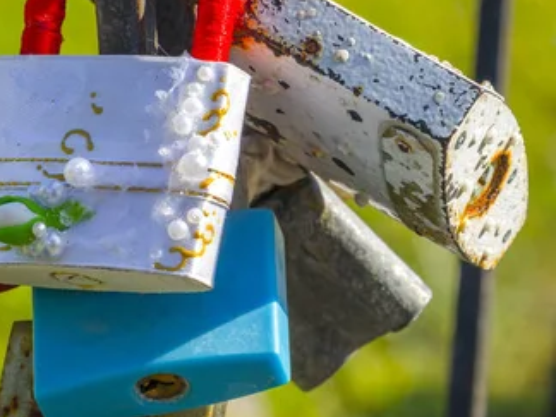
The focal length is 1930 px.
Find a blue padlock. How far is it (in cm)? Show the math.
Pixel: (167, 337)
Opposite edges: (36, 385), (284, 296)
Size in the image = √((284 - 36)² + (385 - 296)²) = 263 px
Actual size ≈ 5.3 cm
Depth = focal length · actual size / size in the image = 1930 · 5.3 / 263 = 38.9 cm
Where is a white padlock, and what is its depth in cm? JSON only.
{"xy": [108, 136], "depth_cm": 37.1}
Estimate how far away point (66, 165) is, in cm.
37.0
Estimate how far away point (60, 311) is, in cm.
38.8
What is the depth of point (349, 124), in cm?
38.5
